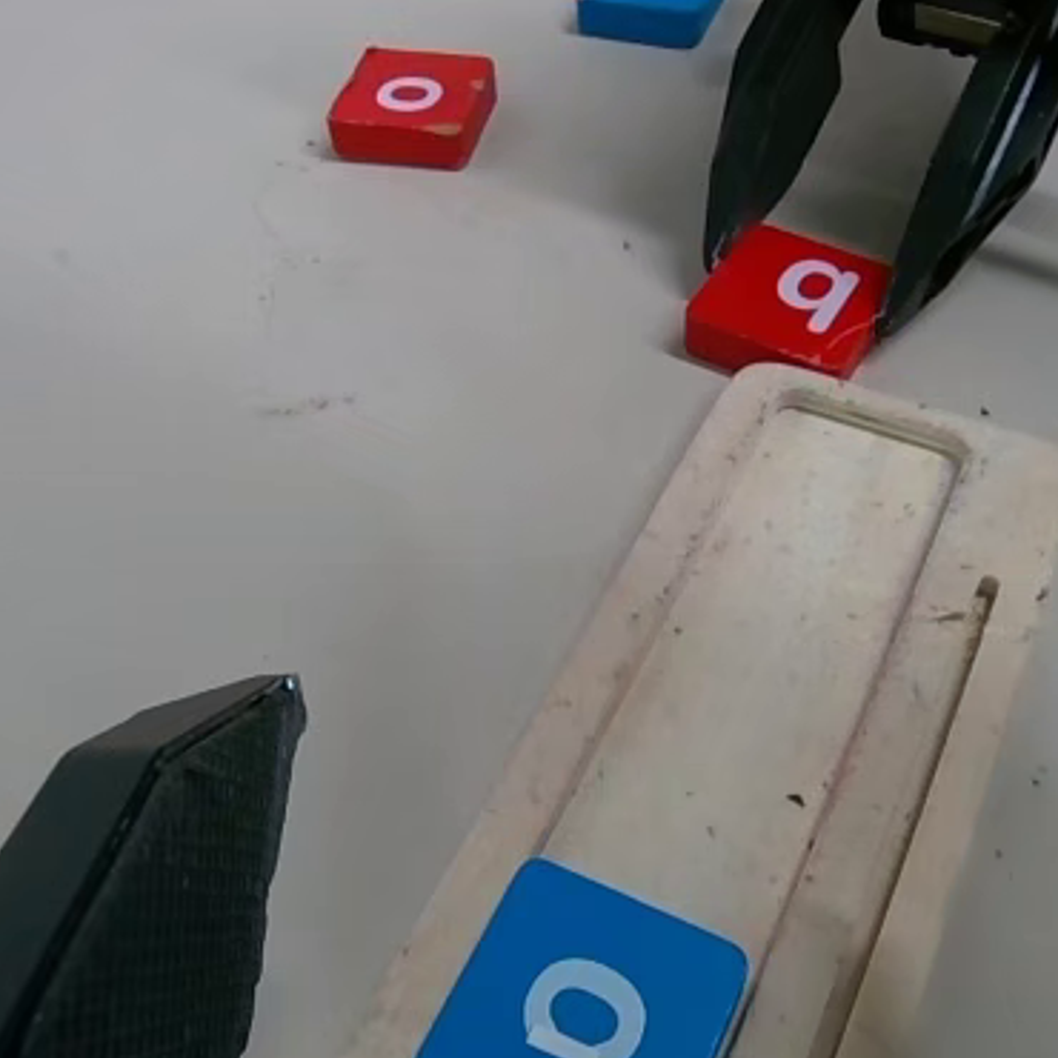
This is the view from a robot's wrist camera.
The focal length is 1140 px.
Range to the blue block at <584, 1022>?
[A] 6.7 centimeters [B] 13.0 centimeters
[B] 13.0 centimeters
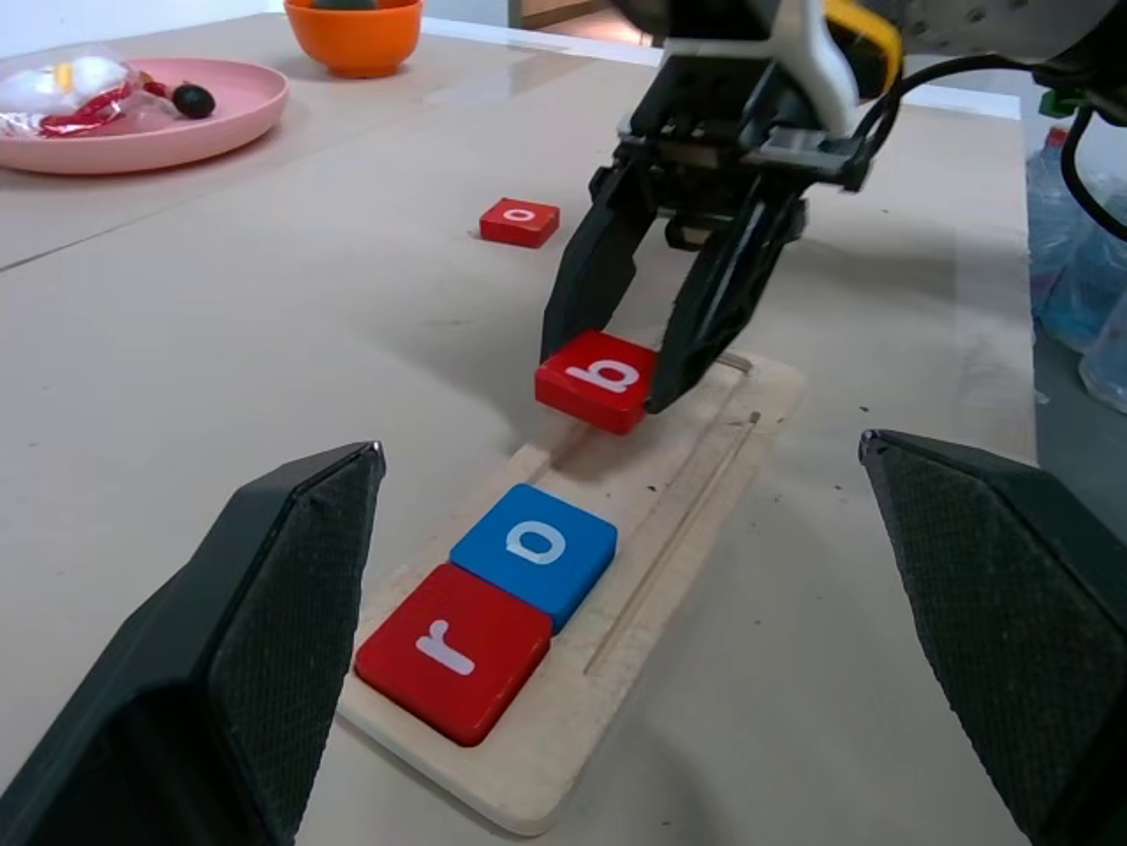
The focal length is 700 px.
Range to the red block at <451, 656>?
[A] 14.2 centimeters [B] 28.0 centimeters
[A] 14.2 centimeters
